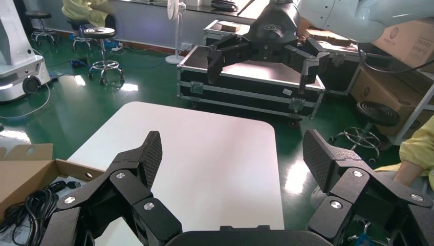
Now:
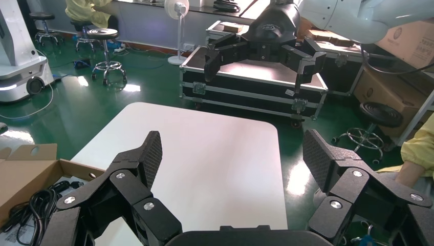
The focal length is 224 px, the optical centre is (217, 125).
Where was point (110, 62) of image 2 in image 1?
[108, 61]
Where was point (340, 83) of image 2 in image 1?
[337, 82]
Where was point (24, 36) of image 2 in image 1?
[20, 34]
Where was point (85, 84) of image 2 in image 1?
[82, 83]
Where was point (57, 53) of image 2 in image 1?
[53, 52]
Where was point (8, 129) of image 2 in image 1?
[4, 129]
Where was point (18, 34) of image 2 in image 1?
[13, 33]
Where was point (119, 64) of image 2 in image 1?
[116, 64]
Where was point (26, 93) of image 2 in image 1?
[23, 92]
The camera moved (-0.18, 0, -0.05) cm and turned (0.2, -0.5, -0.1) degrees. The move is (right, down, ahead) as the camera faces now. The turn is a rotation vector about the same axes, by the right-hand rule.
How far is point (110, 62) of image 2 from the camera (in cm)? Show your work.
Same point in image 1: (108, 61)
Lens distortion: small
Corrected for the turn = (108, 61) rotated by (-0.2, 0.5, 0.1) degrees = (111, 62)
Shift in x = 111 - 110 = 1 px, too small to triangulate
Depth ~ 286.4 cm
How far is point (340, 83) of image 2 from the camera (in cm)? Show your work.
Same point in image 1: (337, 82)
Lens distortion: small
Corrected for the turn = (337, 82) rotated by (-0.2, 0.5, 0.1) degrees = (340, 83)
Shift in x = 340 - 340 = 0 px, too small to triangulate
Depth ~ 267.6 cm
